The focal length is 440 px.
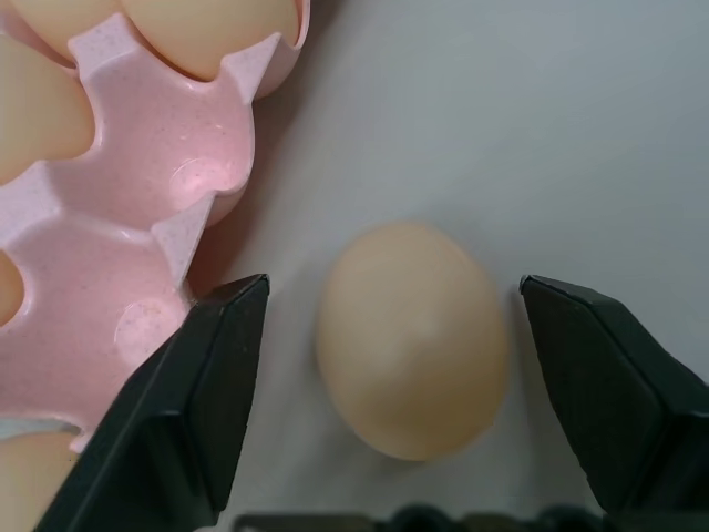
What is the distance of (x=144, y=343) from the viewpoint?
0.114 metres

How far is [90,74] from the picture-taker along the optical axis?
4.30 inches

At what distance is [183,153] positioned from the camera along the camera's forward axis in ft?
0.419

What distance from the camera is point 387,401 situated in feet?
0.270

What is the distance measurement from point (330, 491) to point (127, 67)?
0.115 metres

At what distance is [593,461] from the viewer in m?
0.074

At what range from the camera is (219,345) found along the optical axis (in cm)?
6.9

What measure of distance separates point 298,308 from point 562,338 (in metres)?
0.062

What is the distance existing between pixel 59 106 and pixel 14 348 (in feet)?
0.202

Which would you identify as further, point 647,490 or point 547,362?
point 547,362

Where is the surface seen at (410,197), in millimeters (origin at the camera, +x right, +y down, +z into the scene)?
(16, -19, 120)

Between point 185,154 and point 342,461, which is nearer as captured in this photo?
point 342,461

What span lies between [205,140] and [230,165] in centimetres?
1.1

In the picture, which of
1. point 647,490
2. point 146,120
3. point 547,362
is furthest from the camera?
point 146,120

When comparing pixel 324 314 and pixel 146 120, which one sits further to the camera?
pixel 146 120

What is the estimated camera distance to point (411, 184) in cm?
12.2

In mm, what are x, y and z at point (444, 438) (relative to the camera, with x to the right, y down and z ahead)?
(17, 32, 81)

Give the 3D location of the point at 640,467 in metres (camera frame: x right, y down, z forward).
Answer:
(0.043, 0.030, 0.064)

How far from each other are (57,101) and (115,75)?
17 millimetres

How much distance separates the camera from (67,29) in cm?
11.8

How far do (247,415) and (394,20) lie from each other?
0.136 metres

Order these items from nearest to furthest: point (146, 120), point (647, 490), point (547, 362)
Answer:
1. point (647, 490)
2. point (547, 362)
3. point (146, 120)

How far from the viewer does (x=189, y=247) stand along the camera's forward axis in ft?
0.294
